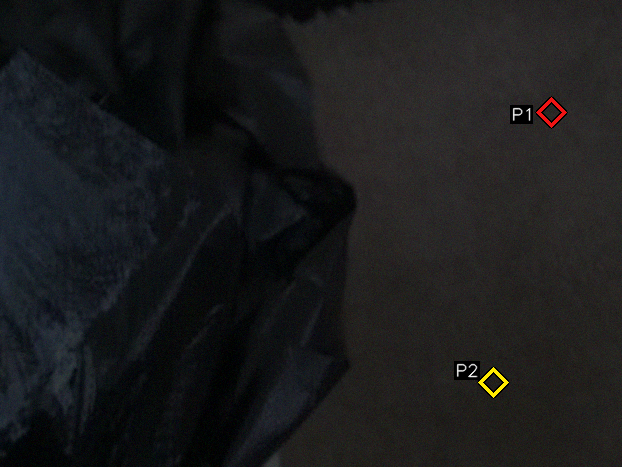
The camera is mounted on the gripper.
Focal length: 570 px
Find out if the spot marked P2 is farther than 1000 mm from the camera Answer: No.
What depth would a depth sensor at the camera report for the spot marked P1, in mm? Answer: Approximately 498 mm.
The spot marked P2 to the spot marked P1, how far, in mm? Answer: Approximately 199 mm.
